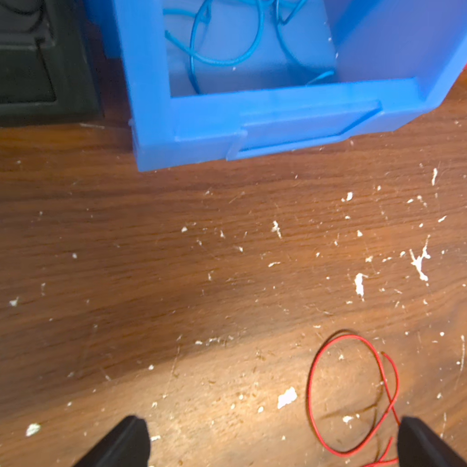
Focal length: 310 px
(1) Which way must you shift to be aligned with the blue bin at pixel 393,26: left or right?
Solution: right
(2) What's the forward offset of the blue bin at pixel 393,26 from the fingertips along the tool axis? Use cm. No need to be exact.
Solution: 13 centimetres
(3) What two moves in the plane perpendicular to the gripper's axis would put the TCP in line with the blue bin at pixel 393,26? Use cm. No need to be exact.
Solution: right: 7 centimetres, up: 11 centimetres
